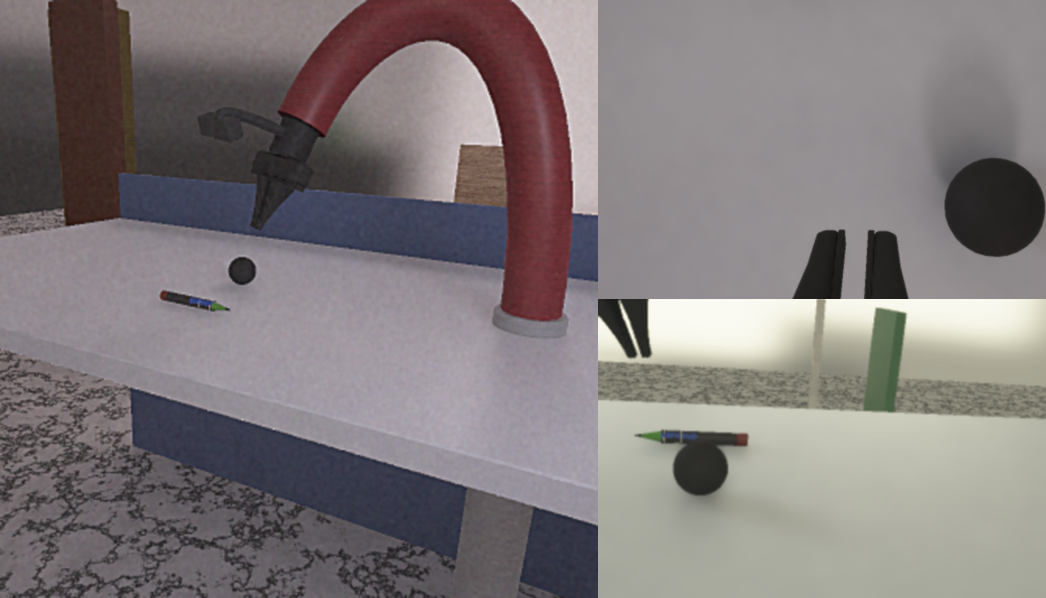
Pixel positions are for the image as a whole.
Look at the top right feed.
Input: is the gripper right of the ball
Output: no
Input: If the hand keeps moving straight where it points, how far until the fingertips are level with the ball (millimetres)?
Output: about 52 millimeters
